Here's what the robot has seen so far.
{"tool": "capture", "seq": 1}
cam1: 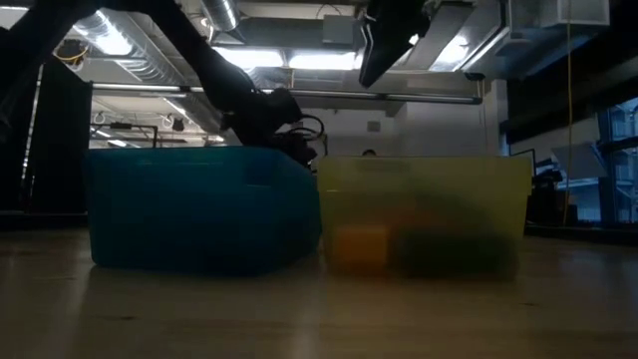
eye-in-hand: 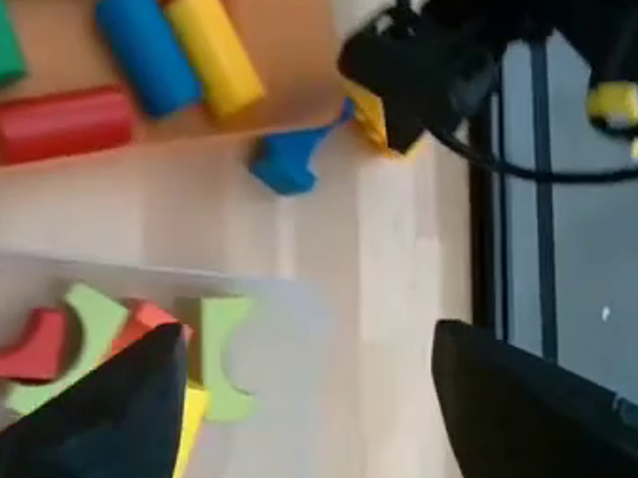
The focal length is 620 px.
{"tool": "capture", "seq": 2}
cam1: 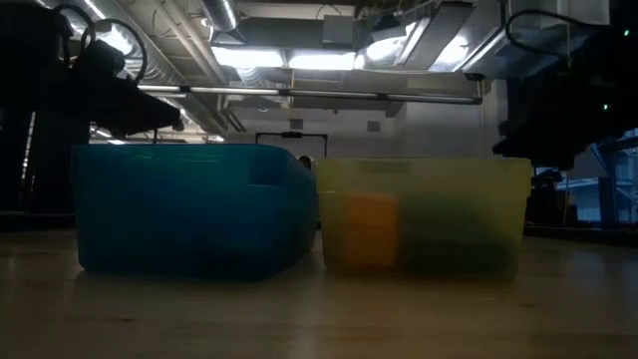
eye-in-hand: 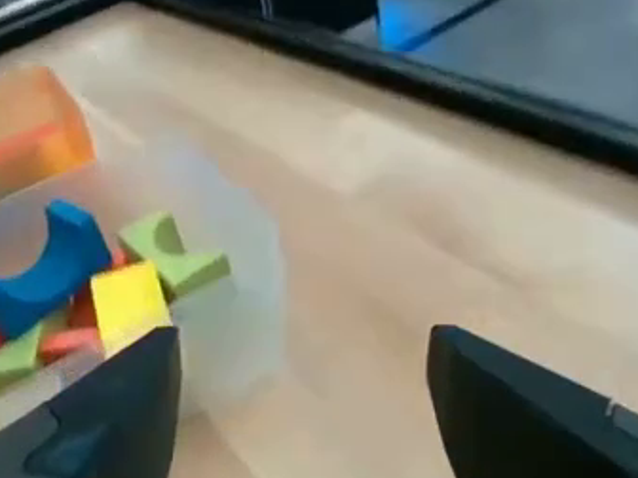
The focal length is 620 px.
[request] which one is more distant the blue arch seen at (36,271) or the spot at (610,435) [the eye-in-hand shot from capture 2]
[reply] The blue arch seen at (36,271)
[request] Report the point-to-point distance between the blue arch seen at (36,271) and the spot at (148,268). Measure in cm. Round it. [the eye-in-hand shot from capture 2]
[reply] Roughly 6 centimetres
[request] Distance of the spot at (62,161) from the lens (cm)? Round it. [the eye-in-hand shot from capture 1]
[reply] Roughly 27 centimetres
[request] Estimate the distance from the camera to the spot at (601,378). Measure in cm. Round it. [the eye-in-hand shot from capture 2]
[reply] Roughly 24 centimetres
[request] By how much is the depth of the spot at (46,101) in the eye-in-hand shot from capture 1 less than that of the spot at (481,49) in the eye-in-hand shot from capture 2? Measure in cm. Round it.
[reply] 220 centimetres
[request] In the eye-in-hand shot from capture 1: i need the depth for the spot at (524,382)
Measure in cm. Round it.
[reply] Roughly 8 centimetres
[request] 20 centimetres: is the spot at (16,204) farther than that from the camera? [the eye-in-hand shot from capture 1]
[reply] Yes
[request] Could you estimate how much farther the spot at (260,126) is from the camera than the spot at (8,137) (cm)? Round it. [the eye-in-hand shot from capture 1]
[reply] Roughly 8 centimetres
